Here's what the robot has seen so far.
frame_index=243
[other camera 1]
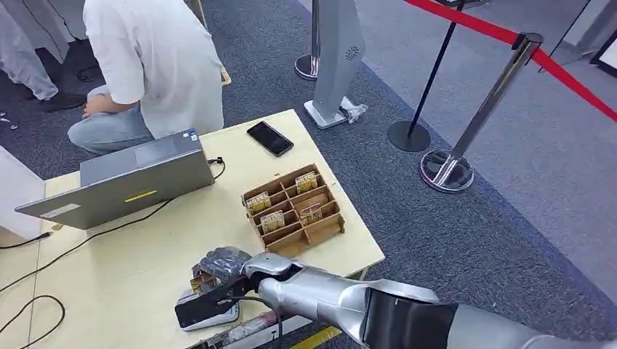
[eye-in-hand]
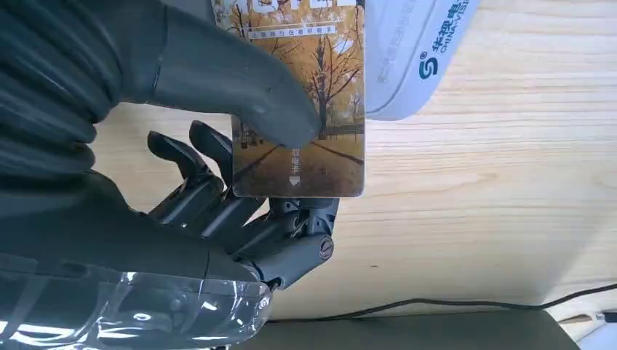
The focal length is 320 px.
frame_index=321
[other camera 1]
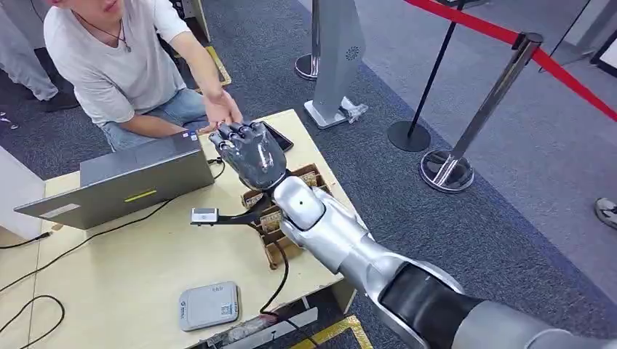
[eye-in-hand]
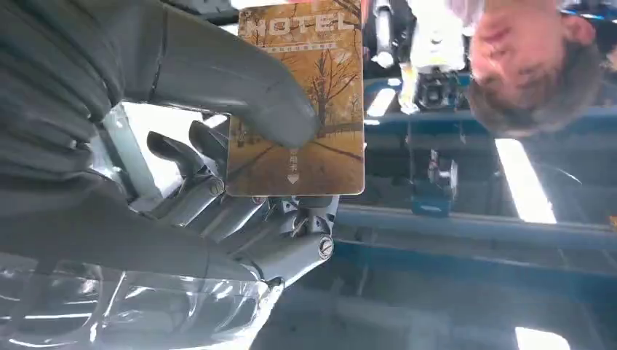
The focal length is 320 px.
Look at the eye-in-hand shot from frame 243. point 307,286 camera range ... 13.9 inches.
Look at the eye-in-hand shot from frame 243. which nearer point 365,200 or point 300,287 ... Point 365,200.
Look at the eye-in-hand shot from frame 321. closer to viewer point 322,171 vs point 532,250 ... Point 322,171.
